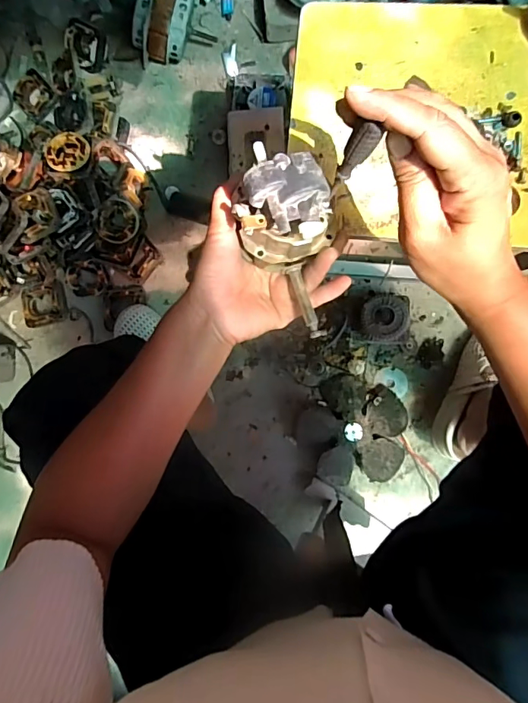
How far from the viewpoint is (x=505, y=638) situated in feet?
1.329

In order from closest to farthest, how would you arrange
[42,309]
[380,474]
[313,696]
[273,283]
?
[313,696]
[273,283]
[380,474]
[42,309]

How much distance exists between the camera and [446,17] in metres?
0.414

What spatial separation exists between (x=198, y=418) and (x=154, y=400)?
52.4 centimetres

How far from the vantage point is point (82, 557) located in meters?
0.318

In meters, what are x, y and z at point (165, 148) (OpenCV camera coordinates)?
(-0.198, -0.411, 0.878)

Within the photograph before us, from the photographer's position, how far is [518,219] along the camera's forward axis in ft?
1.378

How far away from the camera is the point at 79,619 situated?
0.282 metres

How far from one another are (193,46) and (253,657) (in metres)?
0.987

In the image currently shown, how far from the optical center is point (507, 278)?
0.891ft

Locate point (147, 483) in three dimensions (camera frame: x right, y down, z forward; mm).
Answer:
(-94, 104, 382)

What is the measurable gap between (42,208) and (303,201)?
663 mm

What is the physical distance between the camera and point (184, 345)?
1.177 feet

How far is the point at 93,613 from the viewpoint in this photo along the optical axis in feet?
0.990

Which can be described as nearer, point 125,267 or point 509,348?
point 509,348

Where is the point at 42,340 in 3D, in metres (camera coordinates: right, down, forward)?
(-0.444, -0.026, 0.910)

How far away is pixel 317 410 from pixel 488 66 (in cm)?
57.7

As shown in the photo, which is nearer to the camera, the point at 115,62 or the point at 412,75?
the point at 412,75

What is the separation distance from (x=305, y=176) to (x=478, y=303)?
133 mm

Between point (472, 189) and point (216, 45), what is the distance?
0.847m

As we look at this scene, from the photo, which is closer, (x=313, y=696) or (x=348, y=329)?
(x=313, y=696)

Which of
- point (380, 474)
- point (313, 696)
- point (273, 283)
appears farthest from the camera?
point (380, 474)

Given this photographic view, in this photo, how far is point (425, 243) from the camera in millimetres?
254
